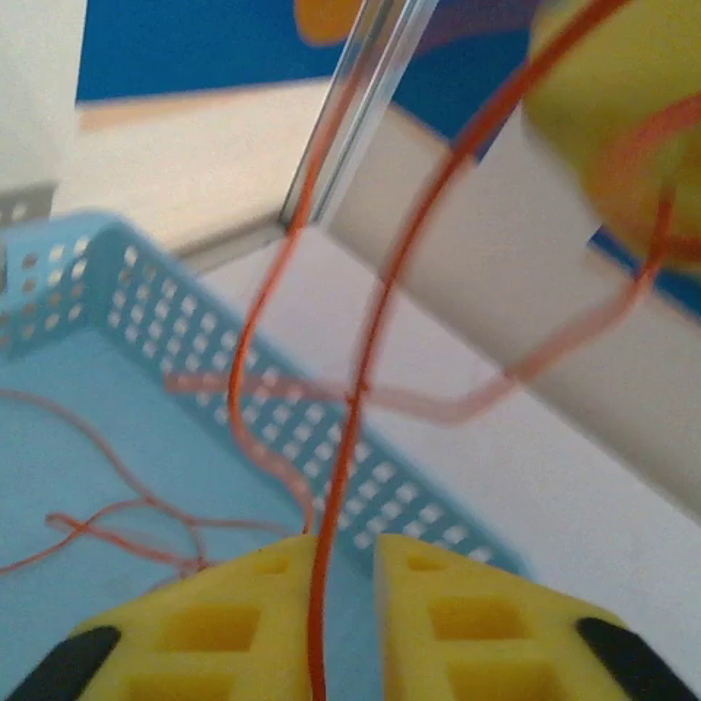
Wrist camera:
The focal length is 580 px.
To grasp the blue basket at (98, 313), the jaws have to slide left.
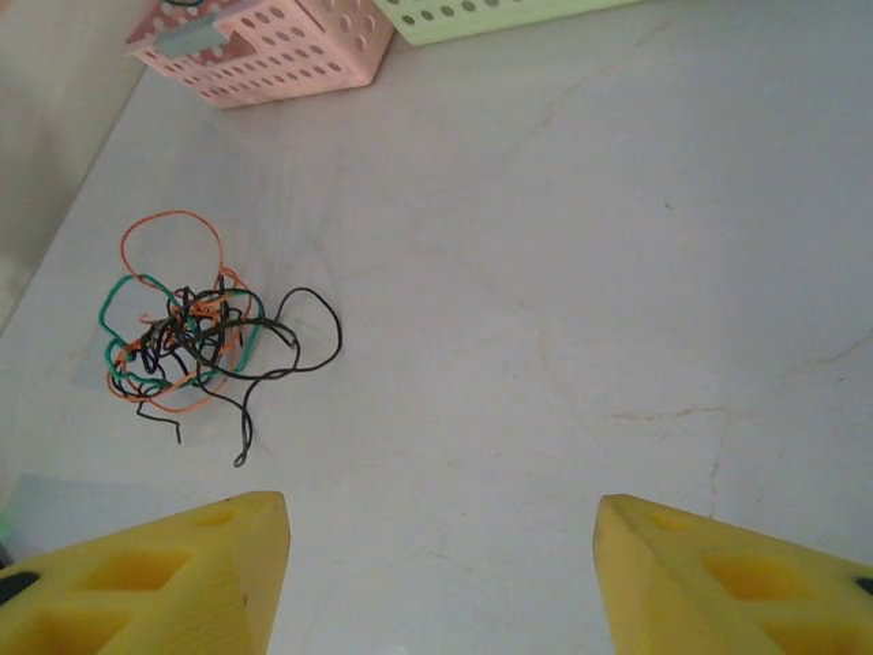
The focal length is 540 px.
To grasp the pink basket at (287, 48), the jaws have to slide left.
